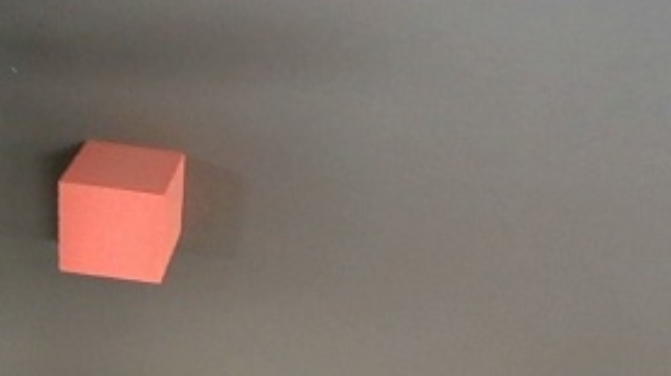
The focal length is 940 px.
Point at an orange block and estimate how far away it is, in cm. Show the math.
Pixel: (121, 191)
Edges: (111, 275), (126, 146)
Size in pixels = sqrt((126 - 111)**2 + (275 - 146)**2) = 130 px
Actual size ~ 7.9 cm
Distance from the camera = focal length * actual size / size in pixels = 940 * 7.9 / 130 = 57.1 cm
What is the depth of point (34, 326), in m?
0.646
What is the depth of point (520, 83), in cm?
55.7
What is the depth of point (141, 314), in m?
0.636
